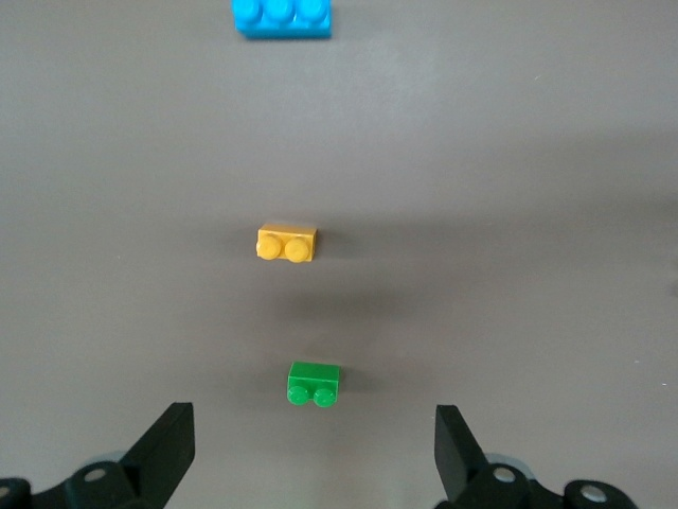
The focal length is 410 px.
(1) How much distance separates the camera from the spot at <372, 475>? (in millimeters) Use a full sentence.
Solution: In this image, the depth of the spot at <372, 475> is roughly 590 mm.
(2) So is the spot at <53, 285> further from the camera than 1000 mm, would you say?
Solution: no
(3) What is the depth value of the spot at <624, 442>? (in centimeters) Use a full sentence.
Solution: Measured from the camera, the spot at <624, 442> is 56.3 cm away.
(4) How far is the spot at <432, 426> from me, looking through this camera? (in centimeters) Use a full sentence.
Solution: From where the picture was taken, the spot at <432, 426> is about 56.4 cm away.
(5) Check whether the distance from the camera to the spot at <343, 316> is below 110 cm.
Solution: yes
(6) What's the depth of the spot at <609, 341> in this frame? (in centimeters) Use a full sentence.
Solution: The range from the camera to the spot at <609, 341> is 52.3 cm.
